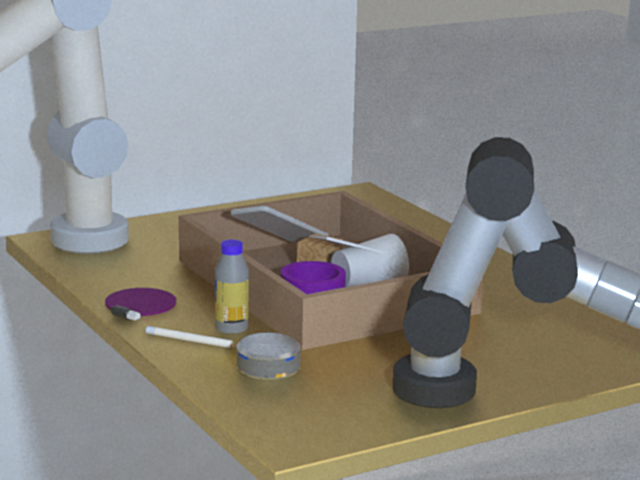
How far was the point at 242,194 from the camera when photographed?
2.844 m

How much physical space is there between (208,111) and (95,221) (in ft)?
1.235

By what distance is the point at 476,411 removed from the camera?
6.409 ft

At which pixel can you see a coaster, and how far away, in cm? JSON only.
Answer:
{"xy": [142, 300], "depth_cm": 227.5}

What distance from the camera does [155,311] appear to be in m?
2.235

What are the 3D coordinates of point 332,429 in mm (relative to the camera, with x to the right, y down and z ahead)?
(15, 232, 1896)

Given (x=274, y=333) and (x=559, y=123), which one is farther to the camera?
(x=559, y=123)

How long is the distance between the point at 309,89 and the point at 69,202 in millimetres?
573

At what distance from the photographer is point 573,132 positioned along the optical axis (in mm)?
5907

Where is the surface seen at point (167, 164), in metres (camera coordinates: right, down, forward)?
(-0.270, -0.134, 2.748)

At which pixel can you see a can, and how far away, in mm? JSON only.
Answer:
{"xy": [268, 356], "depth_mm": 2017}

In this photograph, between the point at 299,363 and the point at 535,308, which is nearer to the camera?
the point at 299,363

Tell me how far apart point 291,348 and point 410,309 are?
19.7cm

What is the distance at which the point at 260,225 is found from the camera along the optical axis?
2.418 metres

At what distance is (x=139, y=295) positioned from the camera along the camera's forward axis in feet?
7.524

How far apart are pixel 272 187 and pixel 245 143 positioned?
10.8 cm

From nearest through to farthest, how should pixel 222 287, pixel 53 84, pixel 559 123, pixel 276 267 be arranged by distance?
pixel 222 287
pixel 276 267
pixel 53 84
pixel 559 123

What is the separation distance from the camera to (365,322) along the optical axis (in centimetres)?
216.6

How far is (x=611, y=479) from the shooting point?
10.695 ft
